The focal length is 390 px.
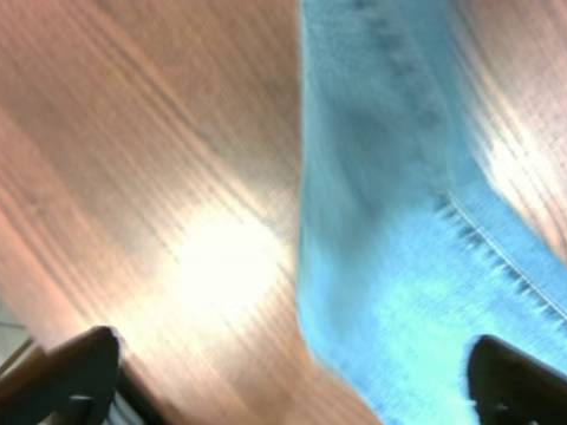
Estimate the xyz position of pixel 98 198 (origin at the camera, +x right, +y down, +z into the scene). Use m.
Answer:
(-0.141, -0.010, 0.297)

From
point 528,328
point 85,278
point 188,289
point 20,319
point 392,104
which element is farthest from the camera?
point 20,319

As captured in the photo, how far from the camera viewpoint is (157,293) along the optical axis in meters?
0.31

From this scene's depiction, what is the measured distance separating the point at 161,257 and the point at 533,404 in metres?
0.27

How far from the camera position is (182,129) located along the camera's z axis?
0.26m

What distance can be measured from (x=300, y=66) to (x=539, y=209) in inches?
6.61

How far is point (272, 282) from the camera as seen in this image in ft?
0.93

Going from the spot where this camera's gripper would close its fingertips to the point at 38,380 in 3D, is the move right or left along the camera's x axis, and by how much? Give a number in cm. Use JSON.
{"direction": "left", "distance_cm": 4.6}

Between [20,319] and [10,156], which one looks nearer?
[10,156]

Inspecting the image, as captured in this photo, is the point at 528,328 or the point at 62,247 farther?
the point at 62,247

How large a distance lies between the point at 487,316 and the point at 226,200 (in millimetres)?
195

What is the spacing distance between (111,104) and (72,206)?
0.09m

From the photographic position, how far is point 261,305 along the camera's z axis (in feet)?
0.95

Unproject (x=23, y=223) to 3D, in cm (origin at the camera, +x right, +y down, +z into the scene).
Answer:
(-21.5, 0.9, 32.2)

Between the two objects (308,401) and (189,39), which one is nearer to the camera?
(189,39)

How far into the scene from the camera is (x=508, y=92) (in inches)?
8.28

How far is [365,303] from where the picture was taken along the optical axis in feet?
0.89

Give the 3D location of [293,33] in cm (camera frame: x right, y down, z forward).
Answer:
(0.6, -10.7, 22.8)

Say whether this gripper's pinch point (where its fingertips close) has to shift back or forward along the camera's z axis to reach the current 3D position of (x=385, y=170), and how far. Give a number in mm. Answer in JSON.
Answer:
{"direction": "forward", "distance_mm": 144}

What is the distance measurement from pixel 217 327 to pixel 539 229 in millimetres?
237

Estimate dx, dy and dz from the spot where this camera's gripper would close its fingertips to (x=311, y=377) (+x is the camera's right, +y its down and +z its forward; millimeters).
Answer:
(20, 96, 206)

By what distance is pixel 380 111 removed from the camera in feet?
0.75

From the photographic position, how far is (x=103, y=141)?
11.04 inches

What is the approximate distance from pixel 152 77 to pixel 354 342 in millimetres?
234

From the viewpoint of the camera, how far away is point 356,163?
0.24m

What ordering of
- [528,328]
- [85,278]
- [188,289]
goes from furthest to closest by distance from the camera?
[85,278] → [188,289] → [528,328]

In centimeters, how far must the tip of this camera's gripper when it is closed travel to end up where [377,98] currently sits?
17.6
